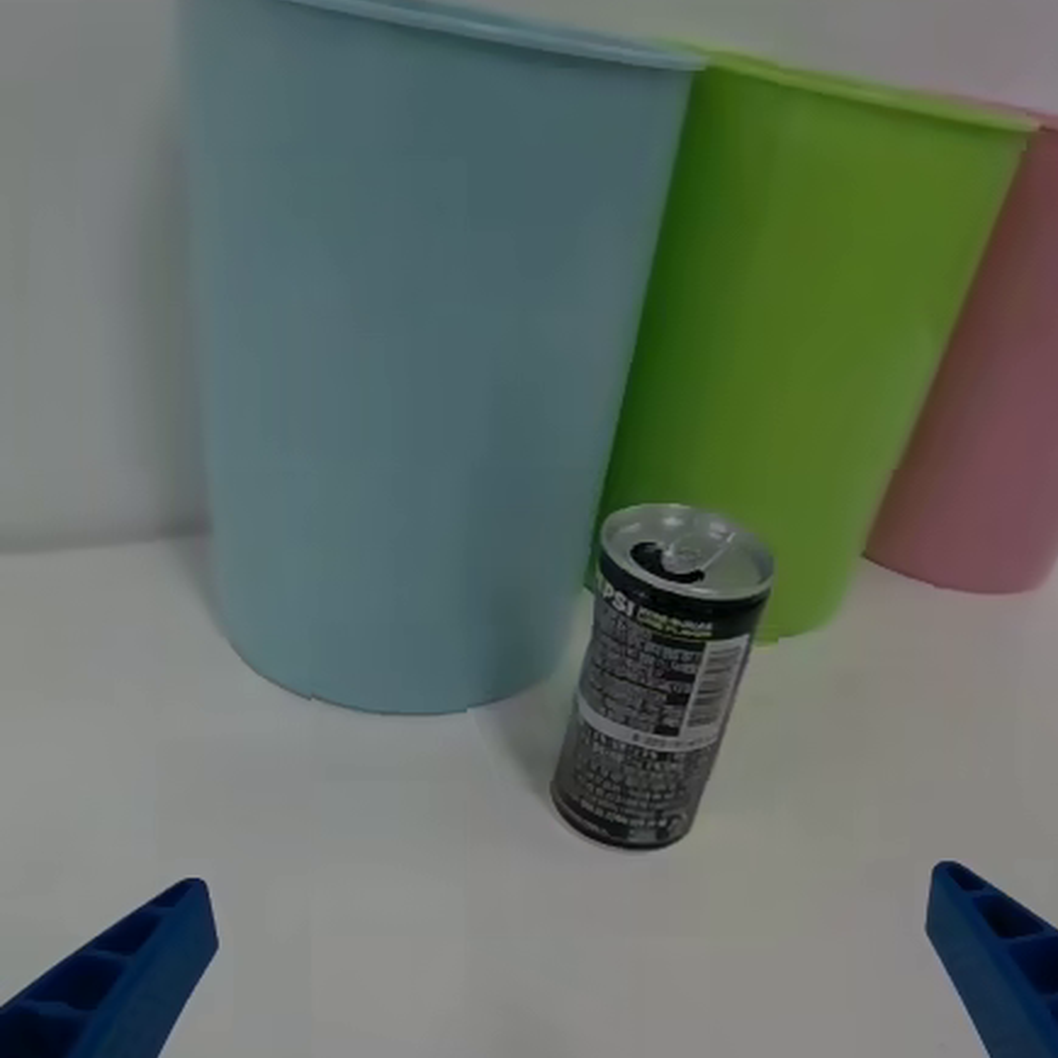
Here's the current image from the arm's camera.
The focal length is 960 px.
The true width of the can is 4.6 centimeters.
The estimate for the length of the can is 11.1 centimeters.
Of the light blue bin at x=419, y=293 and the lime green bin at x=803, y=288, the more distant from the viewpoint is the lime green bin.
